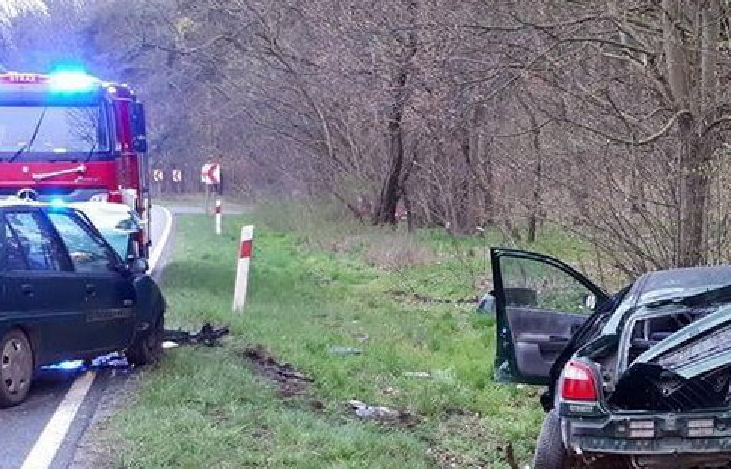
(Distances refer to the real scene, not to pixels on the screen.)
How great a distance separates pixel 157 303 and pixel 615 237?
559cm

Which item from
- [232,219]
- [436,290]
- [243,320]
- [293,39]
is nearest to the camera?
[243,320]

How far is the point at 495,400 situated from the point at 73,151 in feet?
22.4

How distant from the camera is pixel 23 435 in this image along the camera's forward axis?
713cm

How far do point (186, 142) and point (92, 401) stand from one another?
49589 mm

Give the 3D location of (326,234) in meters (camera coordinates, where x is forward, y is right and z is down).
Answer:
(27.55, -0.96, 0.01)

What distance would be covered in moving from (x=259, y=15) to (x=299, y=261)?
7940mm

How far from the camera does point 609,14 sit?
1216 centimetres

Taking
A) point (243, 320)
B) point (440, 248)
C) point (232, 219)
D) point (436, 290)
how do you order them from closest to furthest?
point (243, 320) < point (436, 290) < point (440, 248) < point (232, 219)

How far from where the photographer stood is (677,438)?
5.93 meters

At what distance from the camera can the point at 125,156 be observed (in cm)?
1446

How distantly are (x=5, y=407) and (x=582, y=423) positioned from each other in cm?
415

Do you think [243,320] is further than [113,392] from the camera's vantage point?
Yes

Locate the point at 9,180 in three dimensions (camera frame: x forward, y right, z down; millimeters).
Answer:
(13526, -4249, -644)

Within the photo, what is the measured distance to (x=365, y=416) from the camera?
8.35m

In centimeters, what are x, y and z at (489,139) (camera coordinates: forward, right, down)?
(1738, 190, -145)

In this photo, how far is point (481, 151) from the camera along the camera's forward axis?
807 inches

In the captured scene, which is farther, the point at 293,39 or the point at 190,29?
the point at 190,29

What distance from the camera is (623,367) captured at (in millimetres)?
6212

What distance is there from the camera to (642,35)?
12.7 m

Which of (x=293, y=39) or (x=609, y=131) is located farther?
(x=293, y=39)

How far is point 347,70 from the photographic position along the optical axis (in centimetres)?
2059

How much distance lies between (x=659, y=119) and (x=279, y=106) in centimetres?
2064
